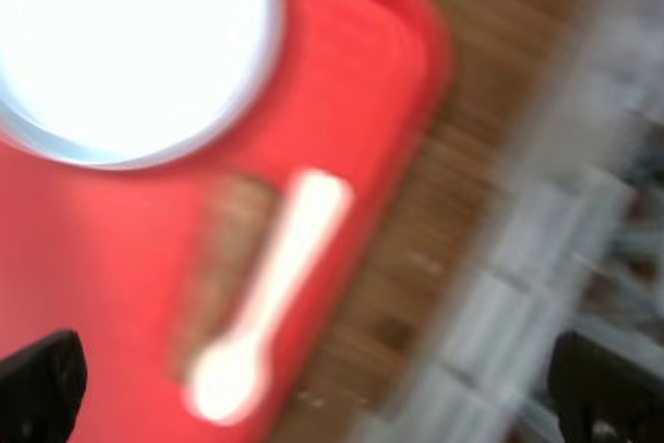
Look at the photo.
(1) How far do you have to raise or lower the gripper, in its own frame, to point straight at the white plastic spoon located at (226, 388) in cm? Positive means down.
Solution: +15.5
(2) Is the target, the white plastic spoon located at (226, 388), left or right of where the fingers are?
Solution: left
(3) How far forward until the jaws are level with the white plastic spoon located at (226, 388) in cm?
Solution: 13.2
